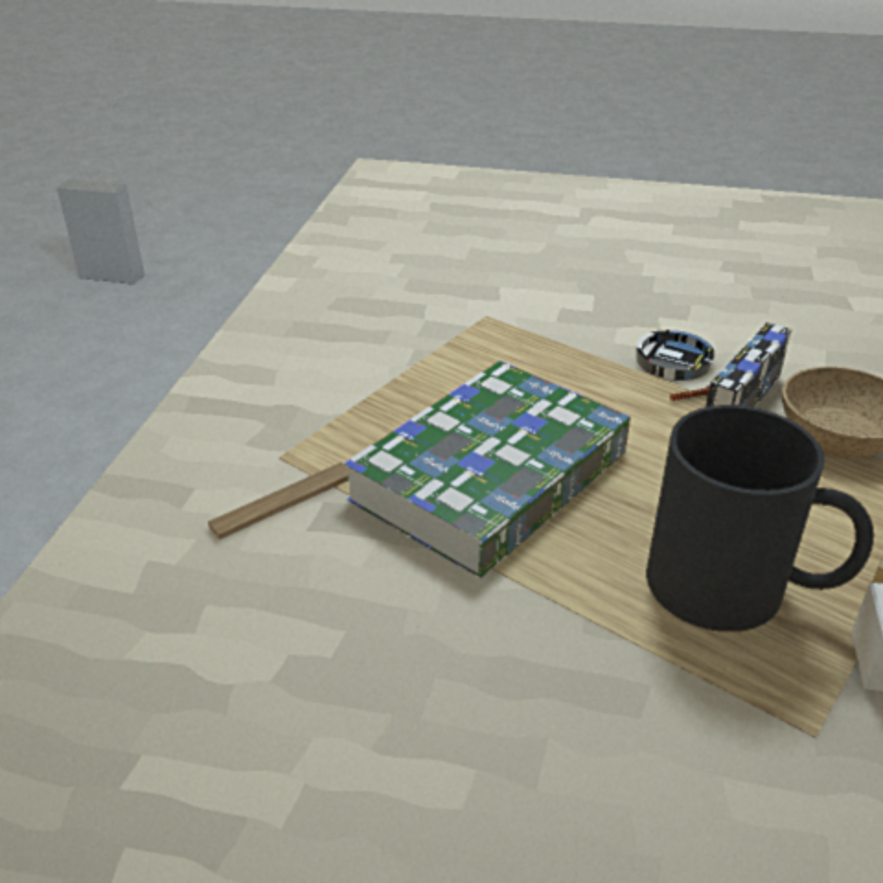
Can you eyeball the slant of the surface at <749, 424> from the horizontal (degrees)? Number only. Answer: 90
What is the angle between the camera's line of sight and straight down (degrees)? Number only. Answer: 53
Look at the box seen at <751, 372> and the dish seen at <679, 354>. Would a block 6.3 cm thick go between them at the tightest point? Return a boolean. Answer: False
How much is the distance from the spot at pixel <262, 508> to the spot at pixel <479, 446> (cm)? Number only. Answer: 15.5
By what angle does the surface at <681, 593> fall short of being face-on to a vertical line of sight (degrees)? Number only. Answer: 90
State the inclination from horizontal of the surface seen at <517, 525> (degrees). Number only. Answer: 89
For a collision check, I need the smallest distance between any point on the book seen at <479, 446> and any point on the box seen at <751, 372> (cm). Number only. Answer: 6.5
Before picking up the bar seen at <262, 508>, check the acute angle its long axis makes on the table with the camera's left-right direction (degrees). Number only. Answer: 38
